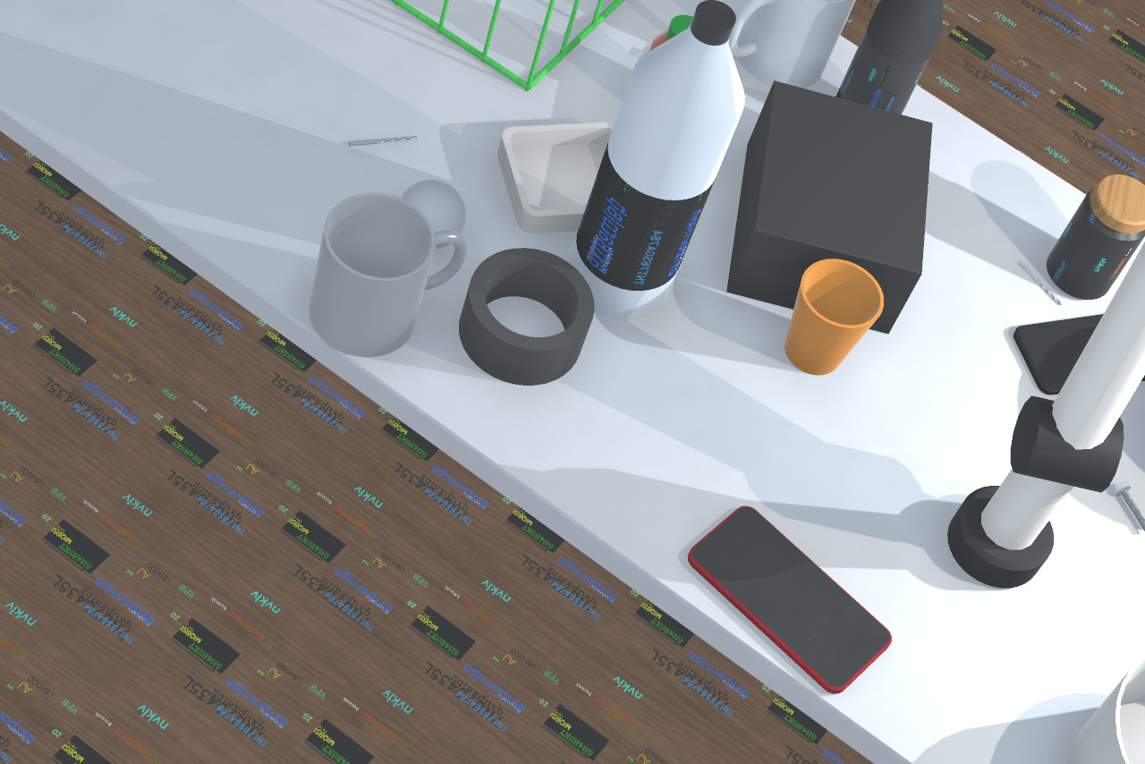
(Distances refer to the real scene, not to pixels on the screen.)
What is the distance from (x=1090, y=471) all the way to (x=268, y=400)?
1152 millimetres

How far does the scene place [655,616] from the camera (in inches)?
96.03

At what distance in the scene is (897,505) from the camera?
174.9 centimetres

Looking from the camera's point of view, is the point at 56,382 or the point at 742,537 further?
the point at 56,382

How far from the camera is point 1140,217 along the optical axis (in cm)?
183.8

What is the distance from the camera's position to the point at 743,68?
6.551ft

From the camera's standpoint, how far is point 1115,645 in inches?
67.54

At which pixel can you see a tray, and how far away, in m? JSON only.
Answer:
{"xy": [552, 173], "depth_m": 1.870}

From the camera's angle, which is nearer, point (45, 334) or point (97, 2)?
point (97, 2)

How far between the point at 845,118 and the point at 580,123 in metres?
0.23

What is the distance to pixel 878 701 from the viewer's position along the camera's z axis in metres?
1.64

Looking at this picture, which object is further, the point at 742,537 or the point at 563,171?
the point at 563,171

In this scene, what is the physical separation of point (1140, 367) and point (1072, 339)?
1.139ft

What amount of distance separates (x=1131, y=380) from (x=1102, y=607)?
0.860 ft

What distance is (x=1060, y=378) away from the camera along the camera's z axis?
72.89 inches

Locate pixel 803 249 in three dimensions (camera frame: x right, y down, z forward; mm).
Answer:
(188, -108, 1781)

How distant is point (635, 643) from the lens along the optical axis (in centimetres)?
241.4

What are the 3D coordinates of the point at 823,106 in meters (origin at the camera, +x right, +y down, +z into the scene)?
(0.214, -0.235, 1.869)
